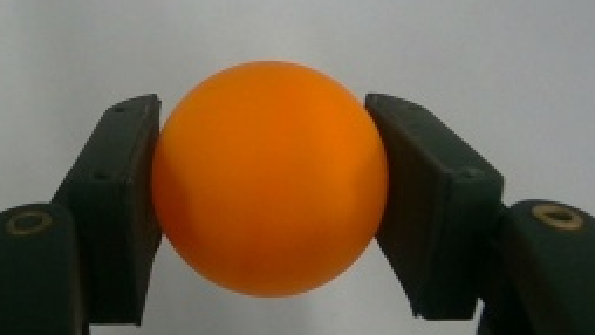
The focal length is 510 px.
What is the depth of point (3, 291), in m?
0.060
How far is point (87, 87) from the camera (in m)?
0.187
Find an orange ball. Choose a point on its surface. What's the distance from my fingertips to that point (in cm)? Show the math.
Where the fingertips would meet: at (266, 177), depth: about 11.2 cm
Orange ball: at (270, 153), depth: about 8.4 cm
Ahead = object depth - fingertip depth = 8.4 - 11.2 = -2.8 cm
Right of the fingertips: about -0.2 cm
Down from the fingertips: about -0.6 cm
Total distance = sqrt(ahead^2 + right^2 + down^2) = sqrt((-2.8)^2 + (-0.2)^2 + (-0.6)^2) = 2.9 cm
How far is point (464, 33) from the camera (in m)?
0.182
